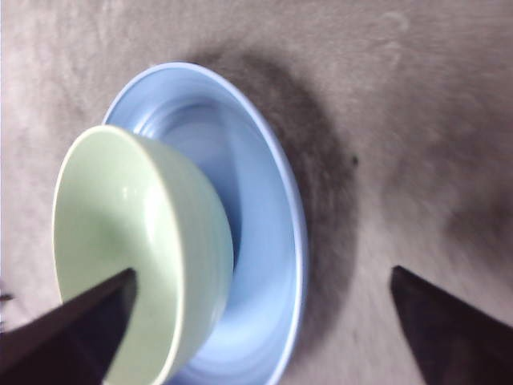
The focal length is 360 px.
**Report fingertip-to-plate at [256, 208] range. Roughly is fine. Reply in plain English.**
It measures 8 cm.

**Where does the bowl at [121, 233] sit, left or right, with respect to the gripper? Reply in plain English.**
My answer: left.

**How far ahead of your fingertips is the bowl at [121, 233], counting only the way the gripper faces? Roughly is fine. Reply in plain English.**
It's 12 cm.

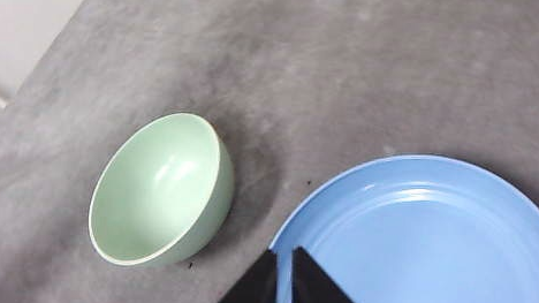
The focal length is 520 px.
**Report fingertip-to-bowl at [160, 188] range. Roughly is fine. Reply in plain English.**
It measures 38 cm.

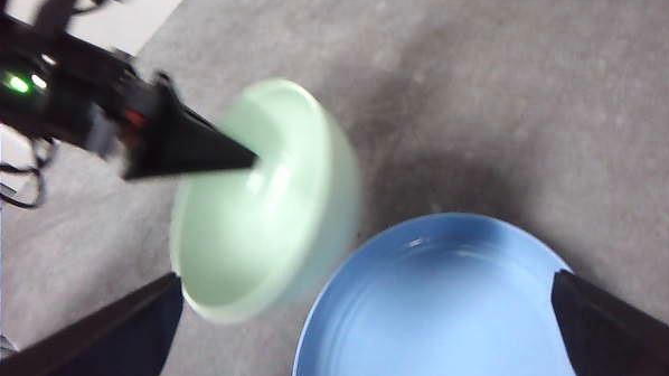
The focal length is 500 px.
**Report fingertip-to-plate at [449, 337] range. Roughly is fine. Reply in plain English.**
It measures 23 cm.

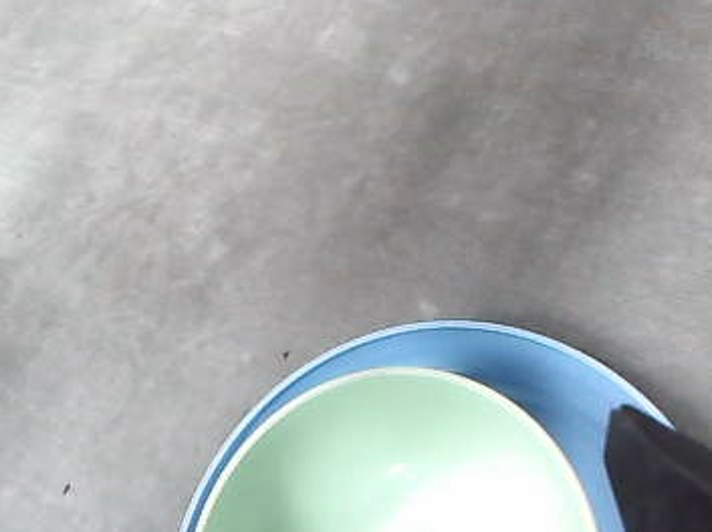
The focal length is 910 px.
**Report fingertip-to-plate at [418, 343] range. Roughly is fine. Reply in plain English.**
It measures 25 cm.

